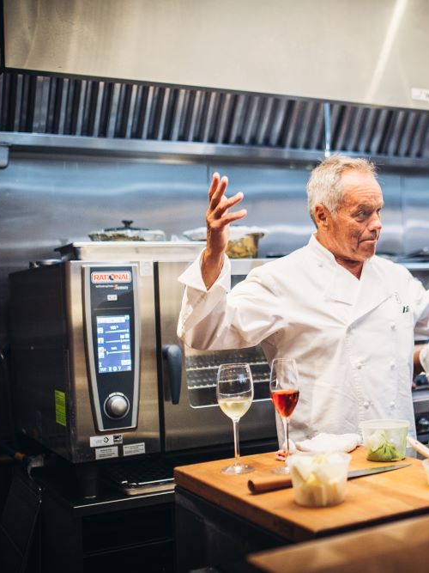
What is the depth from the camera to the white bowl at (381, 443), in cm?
180.3
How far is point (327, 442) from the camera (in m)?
1.88
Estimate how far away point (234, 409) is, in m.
1.76
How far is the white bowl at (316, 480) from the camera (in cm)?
144.4
